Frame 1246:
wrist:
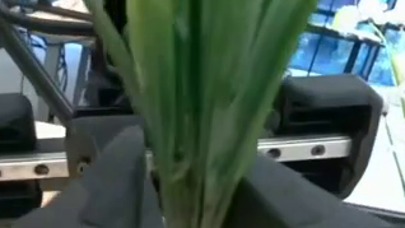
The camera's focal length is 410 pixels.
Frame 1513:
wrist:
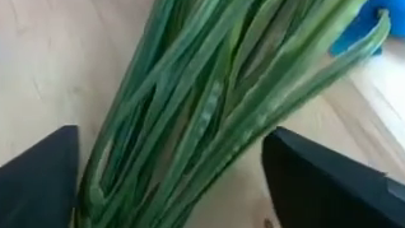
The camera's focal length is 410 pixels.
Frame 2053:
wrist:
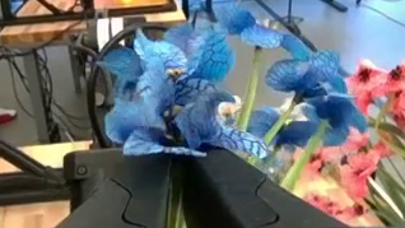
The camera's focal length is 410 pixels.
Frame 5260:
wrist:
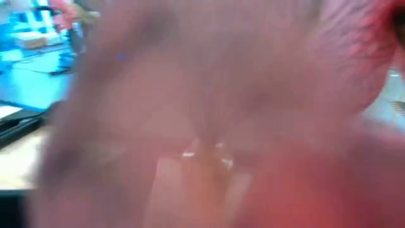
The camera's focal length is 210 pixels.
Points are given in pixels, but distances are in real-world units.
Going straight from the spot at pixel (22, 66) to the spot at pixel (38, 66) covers 0.28 m.
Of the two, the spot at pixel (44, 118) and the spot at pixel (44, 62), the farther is the spot at pixel (44, 62).
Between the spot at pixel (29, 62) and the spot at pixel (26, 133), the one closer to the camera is the spot at pixel (26, 133).
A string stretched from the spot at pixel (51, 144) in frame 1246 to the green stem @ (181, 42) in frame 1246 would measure 0.12 m.
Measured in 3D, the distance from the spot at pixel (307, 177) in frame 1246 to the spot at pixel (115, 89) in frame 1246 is 0.10 m.
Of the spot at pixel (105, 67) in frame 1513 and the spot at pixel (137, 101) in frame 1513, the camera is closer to the spot at pixel (137, 101) in frame 1513.
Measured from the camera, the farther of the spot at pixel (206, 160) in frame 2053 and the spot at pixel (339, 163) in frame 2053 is the spot at pixel (339, 163) in frame 2053.
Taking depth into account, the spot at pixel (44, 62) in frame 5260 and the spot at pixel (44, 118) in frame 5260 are 3.76 m apart.
